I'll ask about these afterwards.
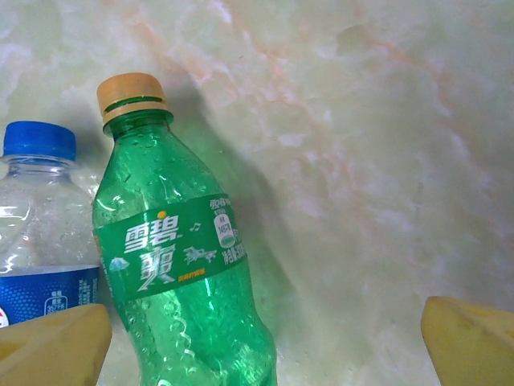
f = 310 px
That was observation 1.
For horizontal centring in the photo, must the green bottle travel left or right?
Right
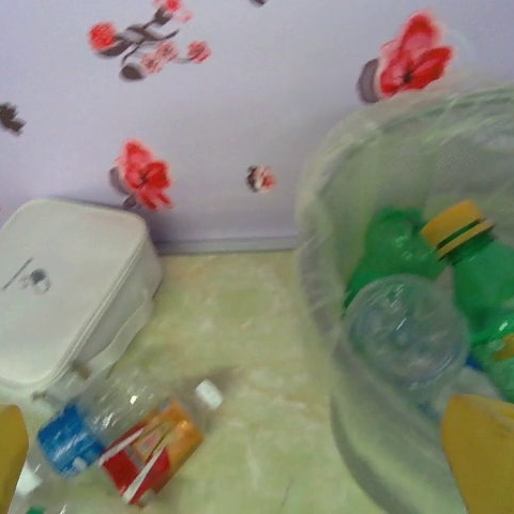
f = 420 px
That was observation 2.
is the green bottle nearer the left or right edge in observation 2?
Right
